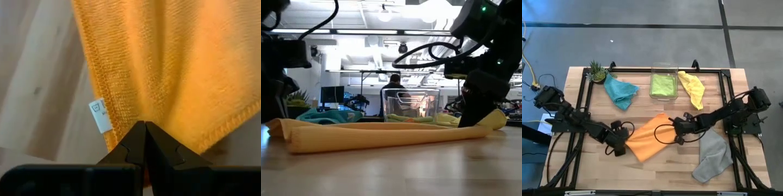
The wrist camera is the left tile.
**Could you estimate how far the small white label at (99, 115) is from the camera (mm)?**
about 109 millimetres

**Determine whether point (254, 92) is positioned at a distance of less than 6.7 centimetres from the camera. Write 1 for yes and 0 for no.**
0

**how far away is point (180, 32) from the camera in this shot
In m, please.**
about 0.119 metres

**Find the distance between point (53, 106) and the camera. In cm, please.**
about 11.6 centimetres

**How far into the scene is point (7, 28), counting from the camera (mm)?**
about 124 millimetres

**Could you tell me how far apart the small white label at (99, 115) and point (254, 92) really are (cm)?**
about 9.8 centimetres

